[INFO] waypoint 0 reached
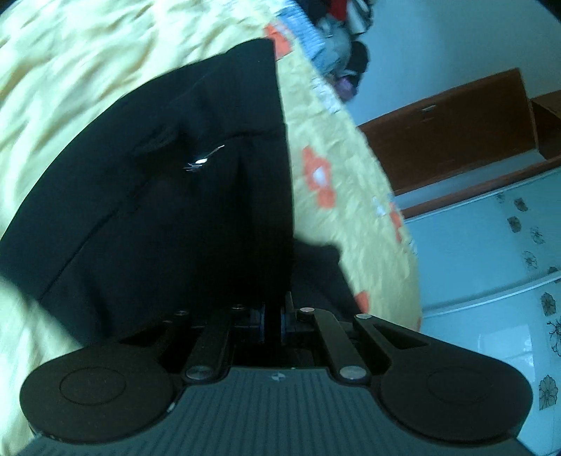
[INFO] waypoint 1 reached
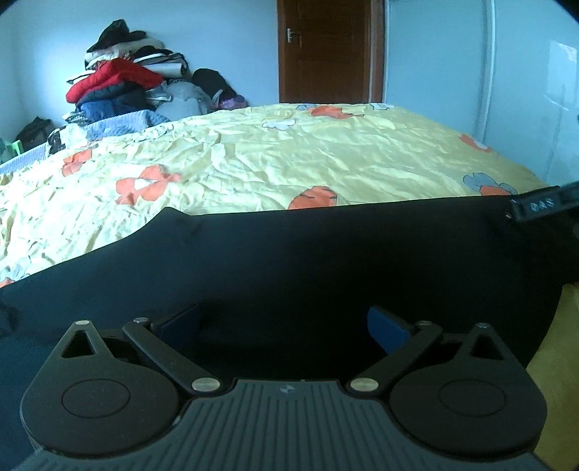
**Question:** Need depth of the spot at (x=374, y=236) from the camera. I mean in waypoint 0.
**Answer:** Its depth is about 0.52 m.

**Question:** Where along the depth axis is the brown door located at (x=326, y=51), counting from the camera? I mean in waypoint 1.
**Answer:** Roughly 1.90 m.

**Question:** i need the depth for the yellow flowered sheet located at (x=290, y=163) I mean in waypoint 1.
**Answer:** The depth is 0.32 m.

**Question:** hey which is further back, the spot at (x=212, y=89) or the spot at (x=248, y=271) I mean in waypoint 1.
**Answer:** The spot at (x=212, y=89) is further away.

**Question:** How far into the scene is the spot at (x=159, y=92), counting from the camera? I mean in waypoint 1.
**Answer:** 1.53 m or so.

